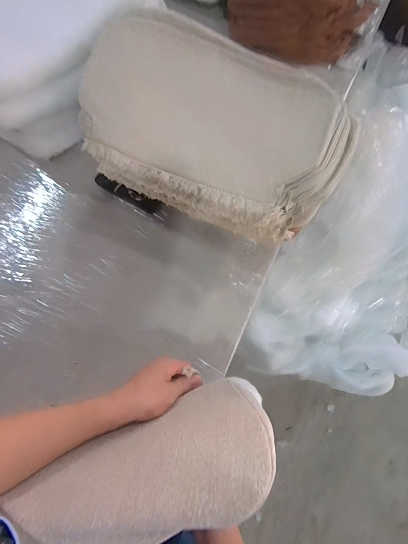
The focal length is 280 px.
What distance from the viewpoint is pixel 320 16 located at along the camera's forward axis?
625 millimetres

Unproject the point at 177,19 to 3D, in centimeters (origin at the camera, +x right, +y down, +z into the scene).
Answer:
(-4.9, -46.7, 50.8)

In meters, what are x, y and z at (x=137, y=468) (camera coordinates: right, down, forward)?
(-0.077, 0.228, 0.320)

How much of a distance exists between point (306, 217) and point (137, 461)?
46.2 cm

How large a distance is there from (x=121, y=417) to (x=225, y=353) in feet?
0.79

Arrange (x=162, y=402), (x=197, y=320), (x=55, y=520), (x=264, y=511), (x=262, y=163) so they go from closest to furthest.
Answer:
(x=55, y=520), (x=162, y=402), (x=262, y=163), (x=197, y=320), (x=264, y=511)

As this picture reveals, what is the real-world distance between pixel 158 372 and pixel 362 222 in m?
0.54

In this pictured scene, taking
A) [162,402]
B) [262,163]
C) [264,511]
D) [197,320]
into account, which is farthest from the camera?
[264,511]

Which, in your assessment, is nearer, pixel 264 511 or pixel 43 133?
pixel 43 133

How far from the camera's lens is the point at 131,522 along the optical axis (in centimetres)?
27.9

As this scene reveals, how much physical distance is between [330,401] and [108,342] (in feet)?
3.42

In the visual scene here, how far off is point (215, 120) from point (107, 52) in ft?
0.75

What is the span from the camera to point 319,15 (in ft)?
2.05

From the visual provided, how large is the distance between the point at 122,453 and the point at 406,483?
1.38 meters

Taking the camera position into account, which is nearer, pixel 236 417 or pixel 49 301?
pixel 236 417

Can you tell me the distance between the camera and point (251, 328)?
0.74 metres

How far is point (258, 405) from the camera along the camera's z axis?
376 millimetres

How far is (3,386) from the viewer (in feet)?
1.75

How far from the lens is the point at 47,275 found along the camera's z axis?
603 mm

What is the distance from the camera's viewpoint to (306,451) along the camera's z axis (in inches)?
45.63

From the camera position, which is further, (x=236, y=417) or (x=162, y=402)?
(x=162, y=402)

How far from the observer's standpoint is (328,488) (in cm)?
112.2

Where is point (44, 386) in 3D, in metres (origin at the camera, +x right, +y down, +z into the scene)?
(-0.308, 0.220, 0.530)
